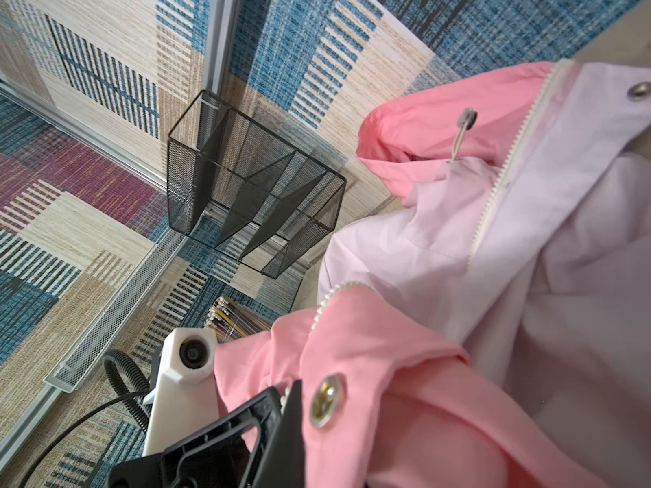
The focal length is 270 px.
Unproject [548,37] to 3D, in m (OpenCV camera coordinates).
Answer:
(0.258, -0.224, 0.331)

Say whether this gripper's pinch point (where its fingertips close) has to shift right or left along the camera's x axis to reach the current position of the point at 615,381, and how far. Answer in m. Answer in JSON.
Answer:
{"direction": "right", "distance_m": 0.130}

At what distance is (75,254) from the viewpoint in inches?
25.03

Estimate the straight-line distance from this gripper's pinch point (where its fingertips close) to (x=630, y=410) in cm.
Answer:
13.4

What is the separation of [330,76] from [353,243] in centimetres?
26.7

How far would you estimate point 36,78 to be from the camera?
62.4 centimetres

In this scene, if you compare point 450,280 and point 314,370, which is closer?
point 314,370

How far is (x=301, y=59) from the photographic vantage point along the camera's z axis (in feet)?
1.419

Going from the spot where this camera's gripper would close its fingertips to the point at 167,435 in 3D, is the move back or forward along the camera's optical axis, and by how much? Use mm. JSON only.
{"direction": "forward", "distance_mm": 66}

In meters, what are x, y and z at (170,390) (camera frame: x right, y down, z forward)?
(-0.101, 0.089, 0.174)

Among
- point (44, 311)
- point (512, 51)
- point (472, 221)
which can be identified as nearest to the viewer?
point (472, 221)

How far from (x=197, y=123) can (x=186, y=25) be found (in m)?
0.141

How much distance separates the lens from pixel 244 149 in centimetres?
55.1

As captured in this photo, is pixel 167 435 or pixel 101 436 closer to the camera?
pixel 167 435

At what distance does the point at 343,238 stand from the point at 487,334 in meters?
0.220

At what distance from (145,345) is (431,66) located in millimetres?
787

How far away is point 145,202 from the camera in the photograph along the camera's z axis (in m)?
0.755

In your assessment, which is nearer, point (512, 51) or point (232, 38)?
point (512, 51)

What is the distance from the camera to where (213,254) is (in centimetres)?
80.1

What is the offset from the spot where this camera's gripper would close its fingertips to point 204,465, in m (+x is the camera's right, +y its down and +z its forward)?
(-0.054, 0.053, 0.039)

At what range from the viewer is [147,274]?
0.664 m

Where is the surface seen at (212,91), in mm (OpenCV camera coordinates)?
(-197, -248, 464)

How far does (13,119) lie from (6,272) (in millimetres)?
394

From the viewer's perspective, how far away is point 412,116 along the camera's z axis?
0.399 m

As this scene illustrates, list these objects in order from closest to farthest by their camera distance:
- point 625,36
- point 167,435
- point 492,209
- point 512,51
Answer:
point 167,435 < point 492,209 < point 625,36 < point 512,51

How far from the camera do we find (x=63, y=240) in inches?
24.91

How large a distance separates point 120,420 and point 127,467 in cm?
63.0
